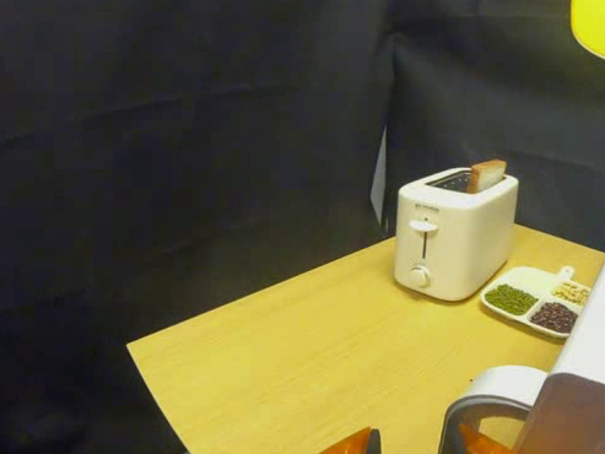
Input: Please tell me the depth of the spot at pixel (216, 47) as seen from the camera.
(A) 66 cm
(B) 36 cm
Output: A
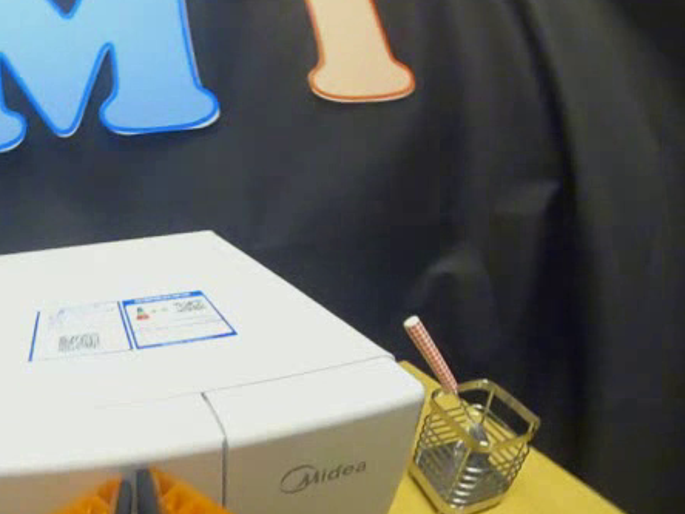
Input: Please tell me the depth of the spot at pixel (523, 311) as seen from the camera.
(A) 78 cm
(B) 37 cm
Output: A
